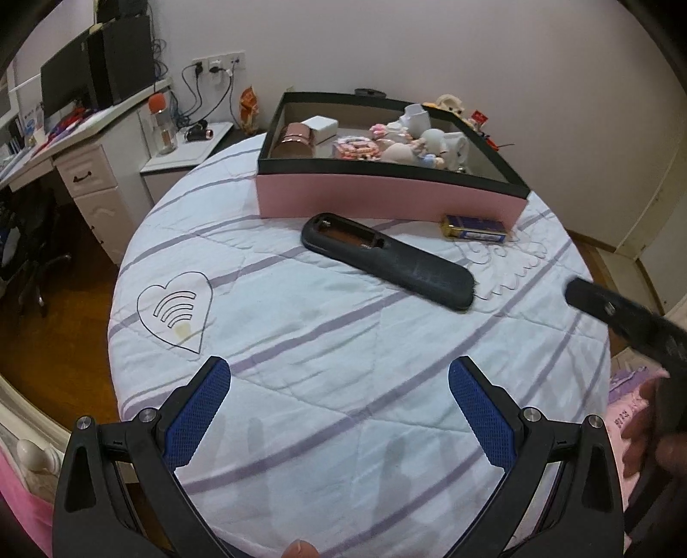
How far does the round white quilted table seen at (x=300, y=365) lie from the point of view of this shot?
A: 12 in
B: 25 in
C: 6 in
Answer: C: 6 in
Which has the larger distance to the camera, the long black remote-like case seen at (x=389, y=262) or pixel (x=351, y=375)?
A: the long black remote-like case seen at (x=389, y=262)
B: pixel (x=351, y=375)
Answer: A: the long black remote-like case seen at (x=389, y=262)
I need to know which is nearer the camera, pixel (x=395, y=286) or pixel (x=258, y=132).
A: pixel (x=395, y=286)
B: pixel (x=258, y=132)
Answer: A: pixel (x=395, y=286)
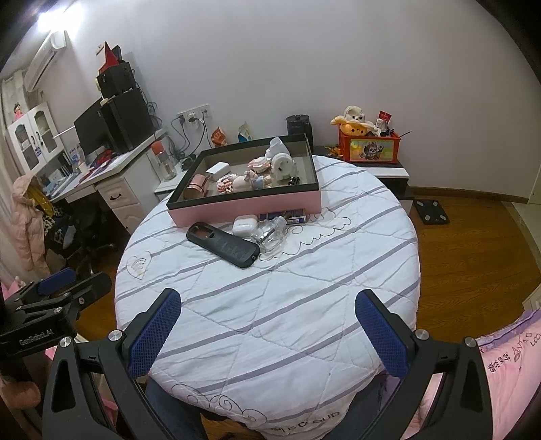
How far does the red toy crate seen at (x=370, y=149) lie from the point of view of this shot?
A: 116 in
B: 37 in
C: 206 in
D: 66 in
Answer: B: 37 in
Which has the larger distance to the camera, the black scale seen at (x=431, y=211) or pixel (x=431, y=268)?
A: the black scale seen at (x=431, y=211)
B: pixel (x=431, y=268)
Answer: A: the black scale seen at (x=431, y=211)
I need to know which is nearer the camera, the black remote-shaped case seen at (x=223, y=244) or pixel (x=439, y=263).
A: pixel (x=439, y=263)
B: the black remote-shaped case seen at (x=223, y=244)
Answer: B: the black remote-shaped case seen at (x=223, y=244)
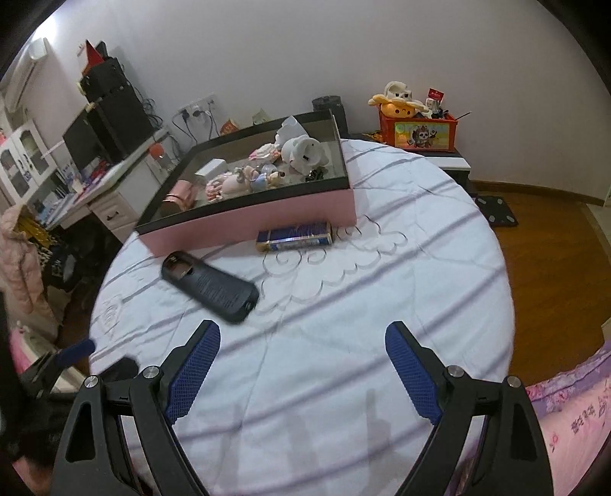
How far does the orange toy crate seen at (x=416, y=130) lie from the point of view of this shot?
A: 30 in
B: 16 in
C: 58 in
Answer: A: 30 in
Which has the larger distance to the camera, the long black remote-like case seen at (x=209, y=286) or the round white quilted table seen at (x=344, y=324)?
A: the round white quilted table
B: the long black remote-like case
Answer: B: the long black remote-like case
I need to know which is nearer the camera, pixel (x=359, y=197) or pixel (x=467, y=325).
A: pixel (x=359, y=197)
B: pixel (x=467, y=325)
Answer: B: pixel (x=467, y=325)
